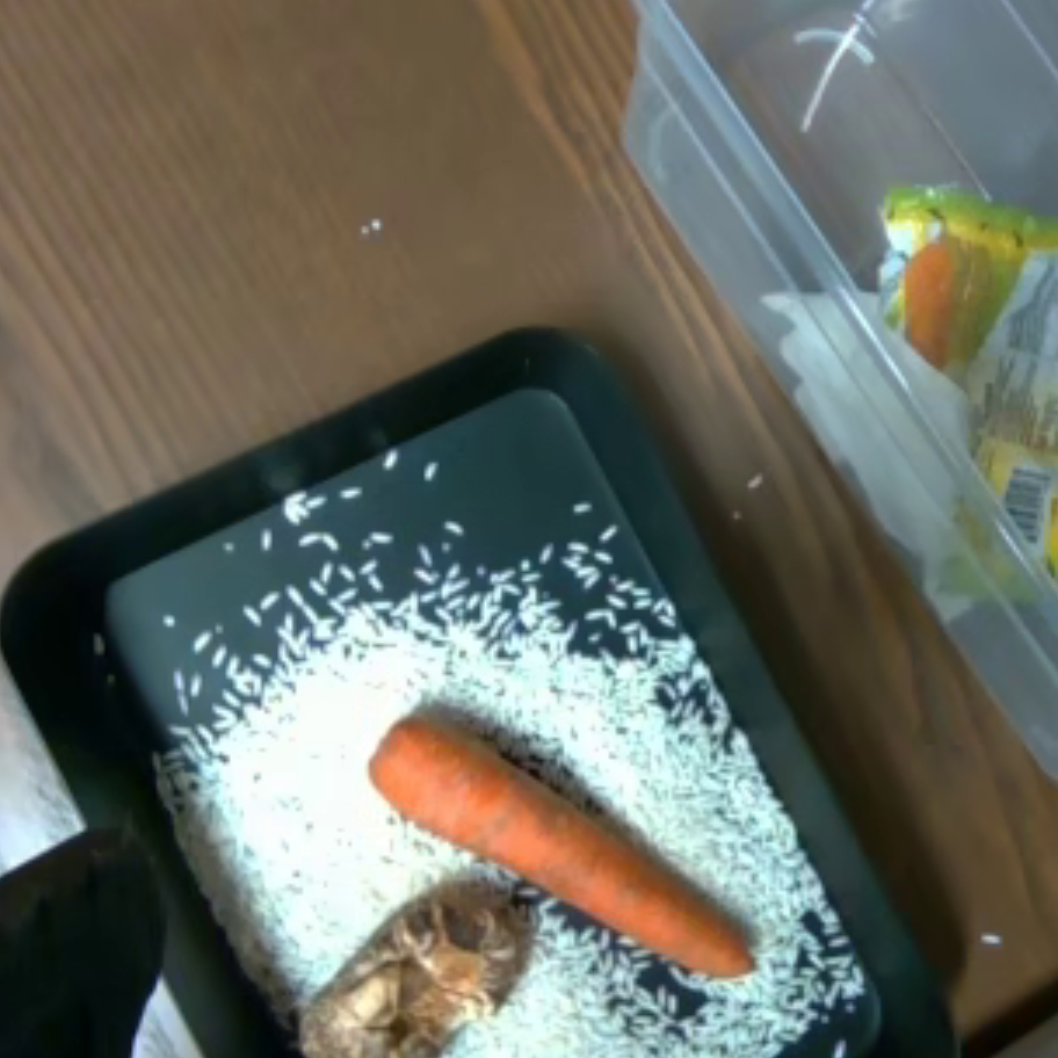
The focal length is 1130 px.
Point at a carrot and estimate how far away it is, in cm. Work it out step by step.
Location: (447, 777)
Edge pixels: (382, 748), (741, 939)
Size in the image = sqrt((741 - 382)^2 + (939 - 748)^2) = 407 px
Actual size ≈ 12.8 cm
Distance = focal length * actual size / size in the image = 1130 * 12.8 / 407 = 35.5 cm
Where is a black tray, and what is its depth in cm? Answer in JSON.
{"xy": [99, 722], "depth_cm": 33.4}
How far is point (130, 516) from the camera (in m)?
0.327
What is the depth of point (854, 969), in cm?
37.7
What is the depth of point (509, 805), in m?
0.335
